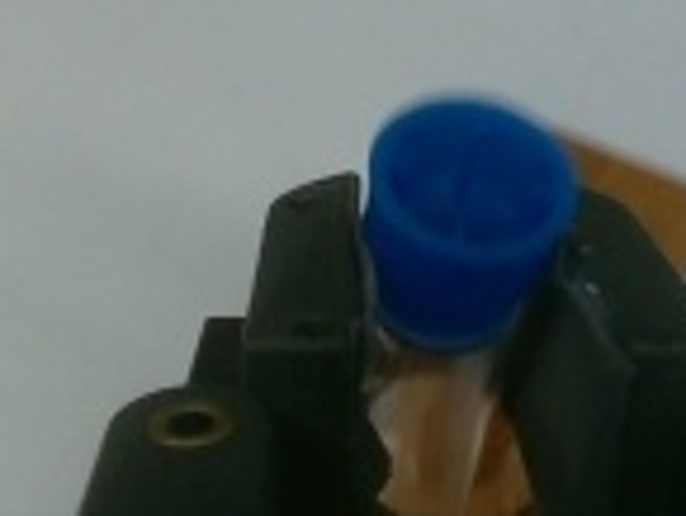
**Let me know the depth of the spot at pixel (21, 2). I need it in m. Return JSON.**
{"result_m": 0.261}

**Depth reading at the spot at pixel (182, 239)? I need it in m. Return JSON.**
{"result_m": 0.224}

**Quick one: depth of the spot at pixel (631, 267)? I need it in m. Return JSON.**
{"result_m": 0.087}

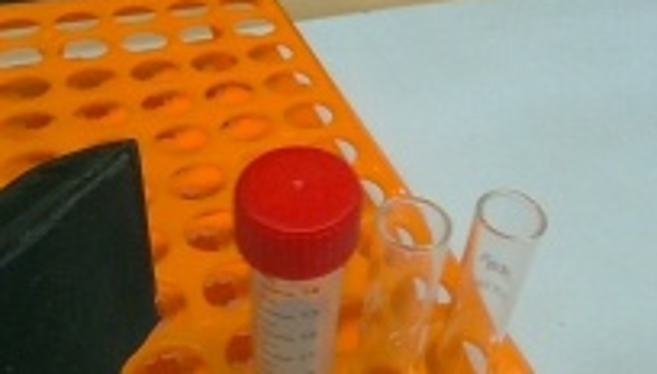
**Let me know the depth of the orange perforated rack at (143, 101). I need it in m. Return JSON.**
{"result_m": 0.260}

**Depth reading at the spot at pixel (127, 24)? I need it in m. Return JSON.**
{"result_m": 0.299}

**Quick one: depth of the spot at pixel (497, 59)? I need it in m. Return JSON.**
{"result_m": 0.382}

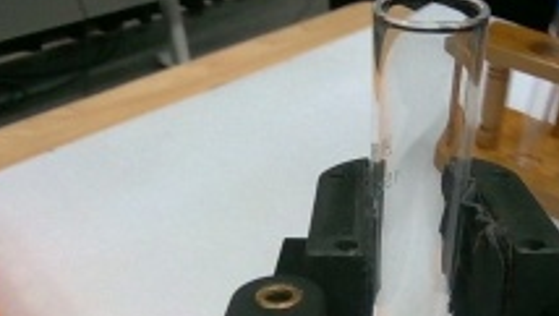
**Let me know the depth of the spot at pixel (555, 272). I need it in m. Return JSON.**
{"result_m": 0.066}

**Depth reading at the spot at pixel (481, 129)? I need it in m. Return JSON.**
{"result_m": 0.327}

**Quick one: depth of the spot at pixel (37, 121)? I need it in m. Return JSON.**
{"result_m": 0.477}

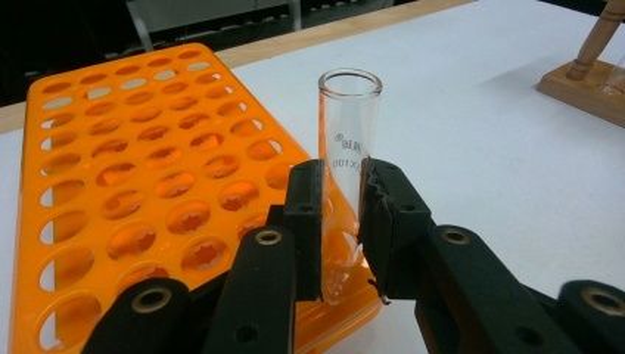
**Let me know the depth of the spot at pixel (593, 199). I need it in m. Return JSON.**
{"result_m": 0.196}

**Depth reading at the spot at pixel (177, 183)? I need it in m. Return JSON.**
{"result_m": 0.149}

**Quick one: depth of the spot at pixel (329, 322)? I need it in m. Return JSON.**
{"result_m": 0.101}

